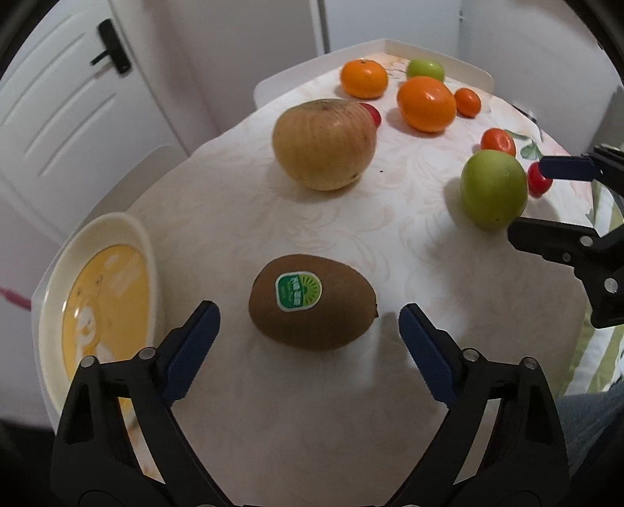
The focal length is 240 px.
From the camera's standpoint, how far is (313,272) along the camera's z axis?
110 millimetres

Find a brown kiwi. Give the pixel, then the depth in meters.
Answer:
(312, 302), 0.103 meters

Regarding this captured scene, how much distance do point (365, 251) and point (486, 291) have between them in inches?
3.47

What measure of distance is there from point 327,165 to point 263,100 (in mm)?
169

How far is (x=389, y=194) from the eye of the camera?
0.557ft

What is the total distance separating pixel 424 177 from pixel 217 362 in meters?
0.20

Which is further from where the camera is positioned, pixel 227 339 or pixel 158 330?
pixel 227 339

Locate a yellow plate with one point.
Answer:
[97,304]

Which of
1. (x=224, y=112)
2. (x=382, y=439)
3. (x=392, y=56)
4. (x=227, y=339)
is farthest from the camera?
(x=224, y=112)

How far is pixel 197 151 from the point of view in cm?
22.6

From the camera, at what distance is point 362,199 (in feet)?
0.56

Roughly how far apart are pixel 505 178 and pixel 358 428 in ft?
0.56

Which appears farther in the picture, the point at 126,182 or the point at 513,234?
the point at 126,182

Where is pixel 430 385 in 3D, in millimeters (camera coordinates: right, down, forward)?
(45, 56, 70)

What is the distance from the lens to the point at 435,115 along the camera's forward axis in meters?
0.18

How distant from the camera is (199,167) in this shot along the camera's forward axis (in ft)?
0.70

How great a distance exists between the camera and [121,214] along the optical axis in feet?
0.52

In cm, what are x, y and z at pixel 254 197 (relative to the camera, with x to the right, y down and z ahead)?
(-4.5, -3.2, 18.4)

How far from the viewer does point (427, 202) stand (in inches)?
6.38
